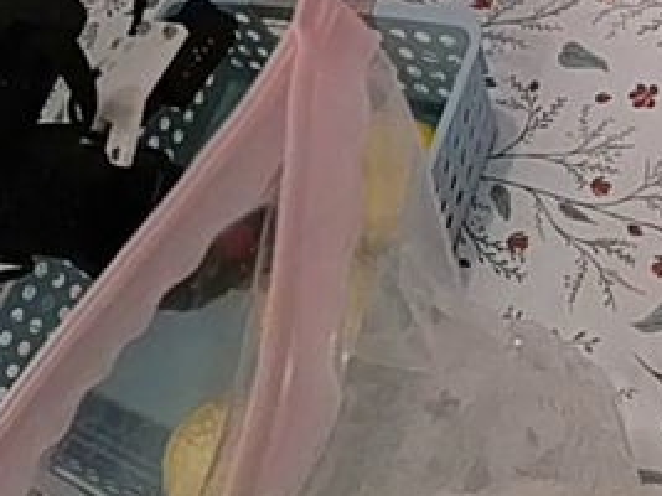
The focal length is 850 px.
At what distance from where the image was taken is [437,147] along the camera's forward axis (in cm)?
38.0

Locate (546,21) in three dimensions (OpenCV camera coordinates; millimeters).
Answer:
(133, -134, 489)

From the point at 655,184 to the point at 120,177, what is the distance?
0.27 metres

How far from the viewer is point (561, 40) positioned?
0.48 metres

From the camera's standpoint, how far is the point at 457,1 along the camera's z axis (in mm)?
521

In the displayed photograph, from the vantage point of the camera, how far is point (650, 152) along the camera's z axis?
0.43 meters

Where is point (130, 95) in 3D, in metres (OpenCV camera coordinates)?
(-0.092, -0.070, 0.377)

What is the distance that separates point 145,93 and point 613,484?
0.895 ft

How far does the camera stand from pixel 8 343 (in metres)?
0.44

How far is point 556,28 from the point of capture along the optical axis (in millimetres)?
484

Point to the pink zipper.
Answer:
[296,229]

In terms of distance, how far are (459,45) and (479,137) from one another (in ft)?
0.16

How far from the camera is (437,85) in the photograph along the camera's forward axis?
0.46 meters

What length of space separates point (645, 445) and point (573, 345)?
0.199 feet

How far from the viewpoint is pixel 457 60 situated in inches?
17.05
